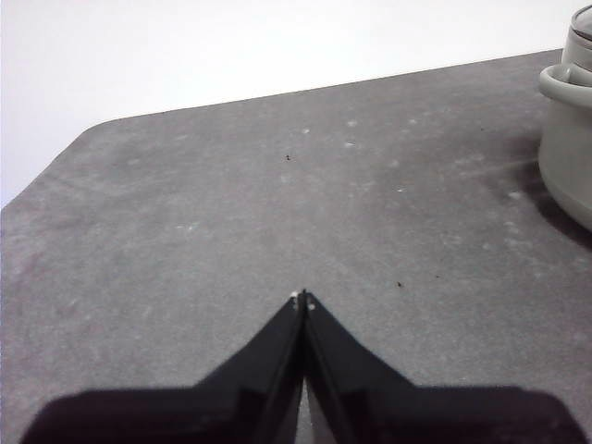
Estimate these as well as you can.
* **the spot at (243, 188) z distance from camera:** 0.47 meters
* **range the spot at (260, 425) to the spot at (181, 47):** 0.74 meters
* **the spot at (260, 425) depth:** 0.07 meters
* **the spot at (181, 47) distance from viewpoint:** 0.70 meters
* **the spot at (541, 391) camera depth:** 0.22 meters
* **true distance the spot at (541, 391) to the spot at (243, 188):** 0.34 meters
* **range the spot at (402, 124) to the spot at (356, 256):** 0.29 meters
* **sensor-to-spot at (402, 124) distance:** 0.56 meters
